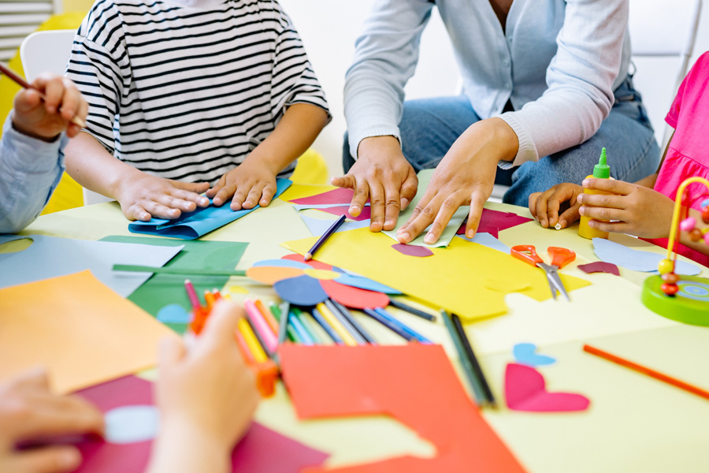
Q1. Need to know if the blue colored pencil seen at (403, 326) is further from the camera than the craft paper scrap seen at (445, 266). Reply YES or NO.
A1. NO

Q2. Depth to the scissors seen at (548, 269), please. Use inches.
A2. ~29 inches

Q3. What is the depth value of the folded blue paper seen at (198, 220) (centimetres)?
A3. ~83 centimetres

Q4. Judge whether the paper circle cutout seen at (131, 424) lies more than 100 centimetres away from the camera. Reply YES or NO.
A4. NO

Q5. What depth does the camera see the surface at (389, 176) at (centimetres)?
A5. ~92 centimetres

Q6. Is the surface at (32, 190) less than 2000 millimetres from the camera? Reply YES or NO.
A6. YES

